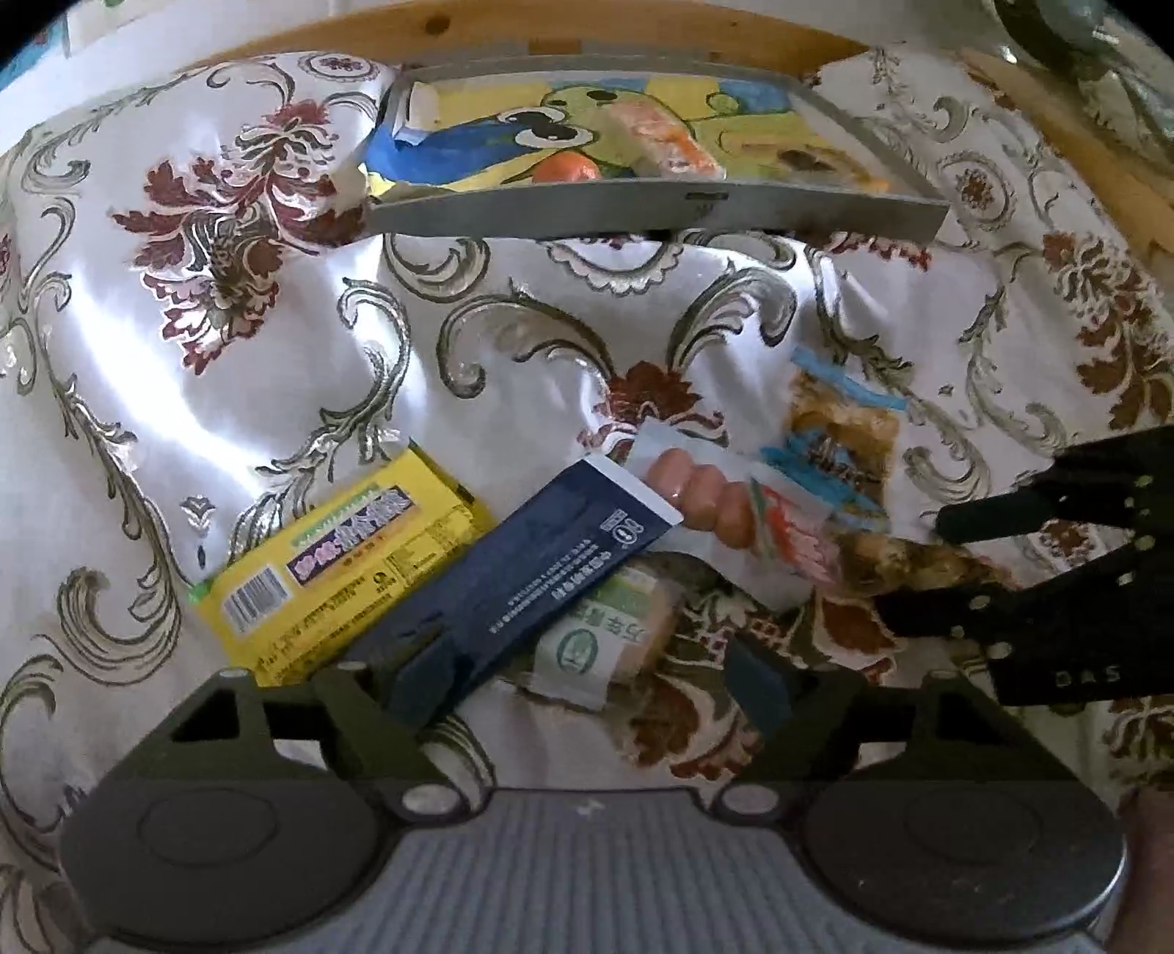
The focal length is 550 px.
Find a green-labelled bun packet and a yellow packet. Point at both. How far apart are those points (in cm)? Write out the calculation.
Green-labelled bun packet: pixel (608, 638), depth ≈ 16.5 cm
Yellow packet: pixel (330, 573), depth ≈ 16.9 cm
Difference across the image ≈ 9.6 cm
Depth difference = 16.9 - 16.5 = 0.4 cm
Distance = sqrt(difference across the image^2 + depth difference^2) = sqrt(9.6^2 + 0.4^2) = 9.6 cm
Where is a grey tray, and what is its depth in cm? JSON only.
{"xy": [660, 213], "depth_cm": 24.5}
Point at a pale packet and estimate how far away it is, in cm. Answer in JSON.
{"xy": [660, 139], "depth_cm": 25.4}
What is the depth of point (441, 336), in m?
0.205
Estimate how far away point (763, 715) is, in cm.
11.1
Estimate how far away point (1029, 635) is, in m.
0.113
